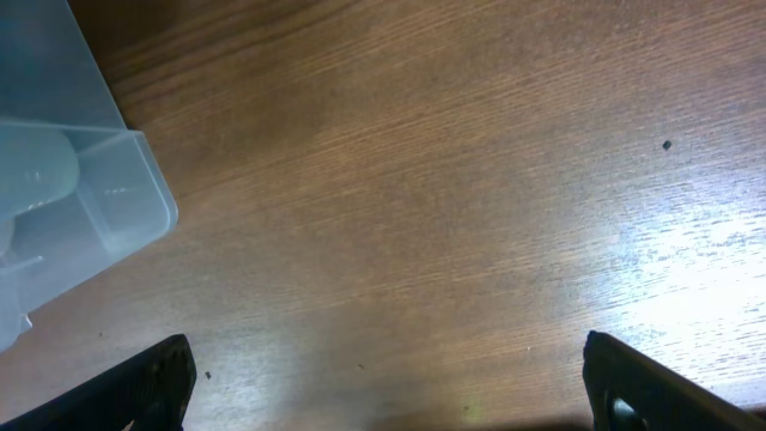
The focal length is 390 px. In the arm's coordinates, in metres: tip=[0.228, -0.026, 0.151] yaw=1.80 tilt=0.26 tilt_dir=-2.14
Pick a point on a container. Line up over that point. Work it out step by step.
Container: pixel (86, 198)
Spot straight below the gripper: (426, 208)
Gap right in the image ≈ -0.258 m
Gap up in the image ≈ -0.004 m
Image right, in the arm's axes = (cos(yaw), sin(yaw)) = (cos(1.80), sin(1.80)) = (-0.227, 0.974)
Image up, in the arm's axes = (-sin(yaw), cos(yaw)) = (-0.974, -0.227)
Move = gap right × image right + gap up × image up = -0.258 × (-0.227, 0.974) + (-0.004) × (-0.974, -0.227) = (0.062, -0.250) m
New position = tip + move = (0.228, -0.026) + (0.062, -0.250) = (0.290, -0.276) m
Length of the move = √(0.062² + (-0.250)²) = 0.258 m
Already lined up (within 0.02 m)? 0.258 ≥ 0.02, so no
